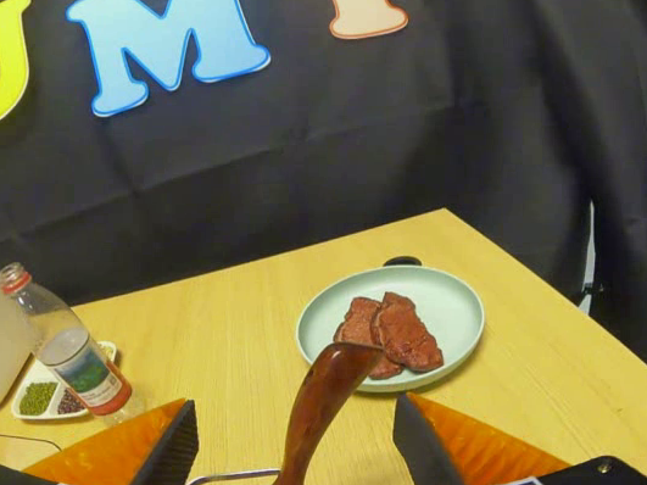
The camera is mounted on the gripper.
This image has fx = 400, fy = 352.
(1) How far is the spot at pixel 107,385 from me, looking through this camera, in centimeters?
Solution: 32.4
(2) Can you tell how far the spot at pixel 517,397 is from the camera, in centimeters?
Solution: 28.5
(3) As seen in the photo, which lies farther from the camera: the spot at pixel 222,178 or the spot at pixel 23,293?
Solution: spot at pixel 222,178
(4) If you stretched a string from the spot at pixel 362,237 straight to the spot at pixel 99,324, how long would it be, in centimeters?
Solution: 47.2
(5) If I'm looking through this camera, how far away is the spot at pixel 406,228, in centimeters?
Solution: 64.2
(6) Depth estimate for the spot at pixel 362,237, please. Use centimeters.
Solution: 64.9
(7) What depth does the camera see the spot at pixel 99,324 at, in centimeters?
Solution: 56.5
